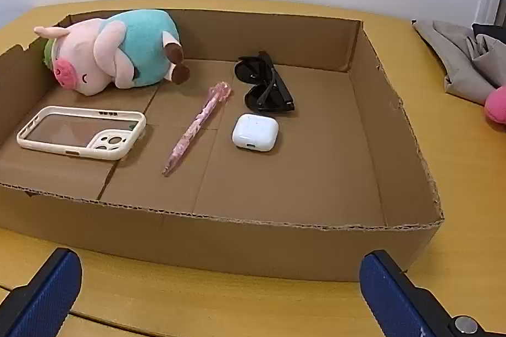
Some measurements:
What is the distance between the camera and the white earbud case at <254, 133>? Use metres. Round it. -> around 0.33 m
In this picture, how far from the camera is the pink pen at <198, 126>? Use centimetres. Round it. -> around 36 cm
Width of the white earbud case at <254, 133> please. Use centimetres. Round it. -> around 4 cm
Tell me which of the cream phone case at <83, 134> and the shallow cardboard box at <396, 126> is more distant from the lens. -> the cream phone case
